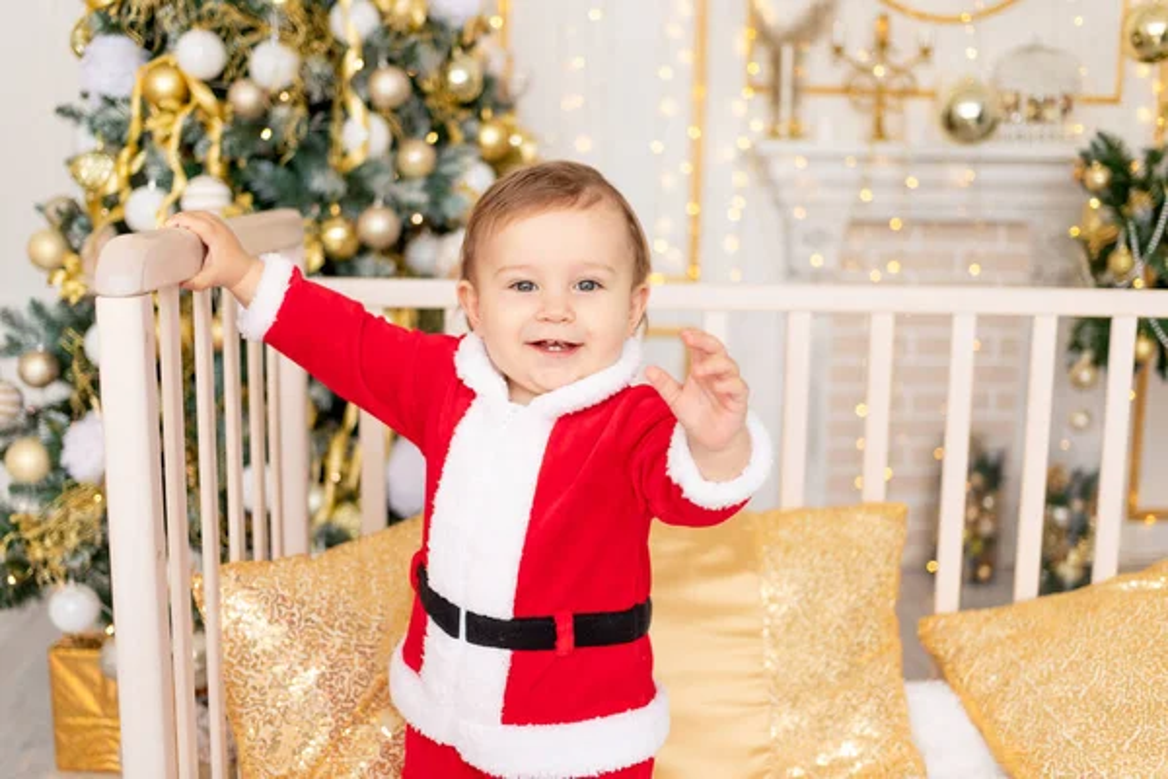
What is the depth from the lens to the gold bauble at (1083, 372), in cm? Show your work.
Opposite edges: (1083, 352), (1083, 389)
Actual size parallel to the image plane ≈ 7.9 cm
Size in pixels = 389 - 352 = 37 px
Focal length ≈ 1230 px
Distance = focal length × actual size / size in pixels = 1230 × 7.9 / 37 = 262.6 cm
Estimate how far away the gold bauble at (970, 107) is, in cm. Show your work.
Opposite edges: (969, 79), (969, 144)
Actual size parallel to the image plane ≈ 13.7 cm
Size in pixels = 144 - 79 = 65 px
Distance = focal length × actual size / size in pixels = 1230 × 13.7 / 65 = 259.2 cm
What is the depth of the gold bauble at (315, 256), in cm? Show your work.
Opposite edges: (312, 237), (315, 274)
Actual size parallel to the image plane ≈ 5.5 cm
Size in pixels = √((315 - 312)² + (274 - 237)²) = 37 px
Distance = focal length × actual size / size in pixels = 1230 × 5.5 / 37 = 182.8 cm
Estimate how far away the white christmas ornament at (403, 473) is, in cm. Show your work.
Opposite edges: (403, 438), (403, 519)
Actual size parallel to the image plane ≈ 12.3 cm
Size in pixels = 519 - 438 = 81 px
Distance = focal length × actual size / size in pixels = 1230 × 12.3 / 81 = 186.8 cm
